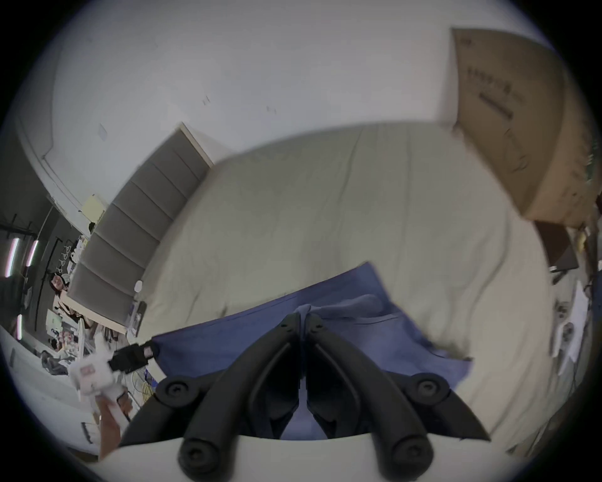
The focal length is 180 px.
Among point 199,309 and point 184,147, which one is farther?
point 184,147

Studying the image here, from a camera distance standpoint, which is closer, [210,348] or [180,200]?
[210,348]

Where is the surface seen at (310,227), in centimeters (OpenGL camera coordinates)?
(2.6, 3.7, -46.0)

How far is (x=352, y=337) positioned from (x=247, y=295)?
268 mm

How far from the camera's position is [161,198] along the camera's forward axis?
76.4 centimetres

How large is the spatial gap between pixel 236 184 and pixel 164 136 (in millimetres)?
911

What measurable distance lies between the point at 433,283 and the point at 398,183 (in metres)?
0.295

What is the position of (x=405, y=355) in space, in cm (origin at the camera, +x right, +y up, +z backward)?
(16.5, -17.9, -21.2)

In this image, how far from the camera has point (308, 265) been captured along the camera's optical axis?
1.316ft

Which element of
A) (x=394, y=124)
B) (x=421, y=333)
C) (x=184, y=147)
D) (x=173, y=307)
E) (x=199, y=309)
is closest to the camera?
(x=421, y=333)

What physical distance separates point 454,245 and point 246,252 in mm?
528

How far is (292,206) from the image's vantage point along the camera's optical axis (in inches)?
20.96

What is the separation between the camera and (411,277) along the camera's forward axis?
30.2 cm

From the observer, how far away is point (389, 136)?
0.586 m

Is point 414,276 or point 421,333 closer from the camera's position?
point 421,333

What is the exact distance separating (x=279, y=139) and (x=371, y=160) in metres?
0.594

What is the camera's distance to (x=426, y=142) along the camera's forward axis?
50.1 centimetres

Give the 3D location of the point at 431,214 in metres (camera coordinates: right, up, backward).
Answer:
(0.315, 0.064, -0.352)

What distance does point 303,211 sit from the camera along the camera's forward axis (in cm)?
50.2

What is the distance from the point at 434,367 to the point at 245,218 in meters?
0.630

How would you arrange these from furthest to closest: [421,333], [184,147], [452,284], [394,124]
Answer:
[184,147] > [394,124] > [452,284] > [421,333]

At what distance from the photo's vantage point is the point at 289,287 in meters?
0.386

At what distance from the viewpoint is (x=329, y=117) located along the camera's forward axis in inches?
28.82
